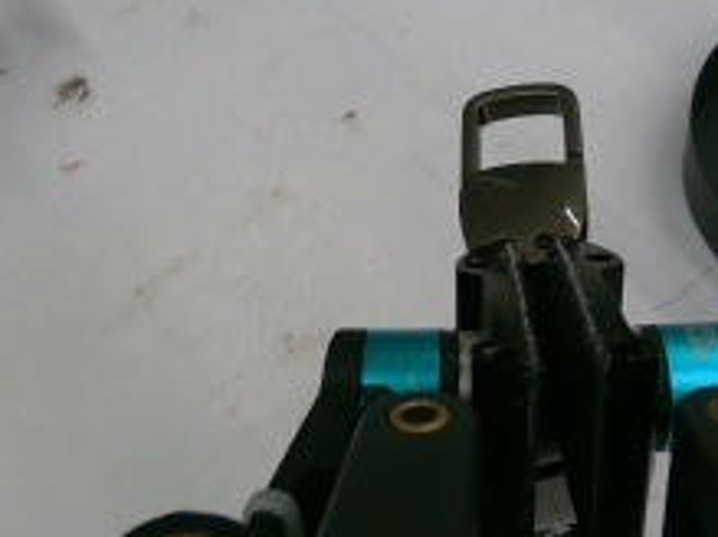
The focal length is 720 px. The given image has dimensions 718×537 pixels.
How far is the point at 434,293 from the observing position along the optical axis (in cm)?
26.8

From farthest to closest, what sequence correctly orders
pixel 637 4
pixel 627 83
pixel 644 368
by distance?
pixel 637 4, pixel 627 83, pixel 644 368

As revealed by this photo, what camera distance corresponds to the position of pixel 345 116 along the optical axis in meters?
0.330

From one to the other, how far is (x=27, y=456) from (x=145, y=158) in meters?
0.141

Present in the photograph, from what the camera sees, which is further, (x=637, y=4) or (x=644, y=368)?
(x=637, y=4)

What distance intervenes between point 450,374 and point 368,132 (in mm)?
246

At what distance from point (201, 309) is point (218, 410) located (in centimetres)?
4.5

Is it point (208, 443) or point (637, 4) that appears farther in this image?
point (637, 4)

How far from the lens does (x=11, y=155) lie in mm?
376

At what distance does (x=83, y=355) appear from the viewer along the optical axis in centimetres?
29.6

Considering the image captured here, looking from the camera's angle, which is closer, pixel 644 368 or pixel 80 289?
pixel 644 368

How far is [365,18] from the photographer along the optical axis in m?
0.365

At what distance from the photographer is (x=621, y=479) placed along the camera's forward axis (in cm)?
7.5

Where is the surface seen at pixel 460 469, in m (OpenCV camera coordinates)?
(0.009, 0.018, 0.063)

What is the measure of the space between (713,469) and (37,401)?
0.278 meters

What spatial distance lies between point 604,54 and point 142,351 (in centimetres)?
23.5

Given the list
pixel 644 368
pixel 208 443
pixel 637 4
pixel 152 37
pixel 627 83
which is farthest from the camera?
pixel 152 37

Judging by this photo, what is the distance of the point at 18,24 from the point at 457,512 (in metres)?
0.460

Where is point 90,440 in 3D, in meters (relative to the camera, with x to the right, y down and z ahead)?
(-0.096, 0.063, 0.274)

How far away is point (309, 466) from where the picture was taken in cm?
7.6

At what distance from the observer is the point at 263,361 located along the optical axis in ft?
0.892

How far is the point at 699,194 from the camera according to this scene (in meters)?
0.242

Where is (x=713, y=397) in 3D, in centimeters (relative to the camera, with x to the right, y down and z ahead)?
(3.6, 1.3, 6.7)
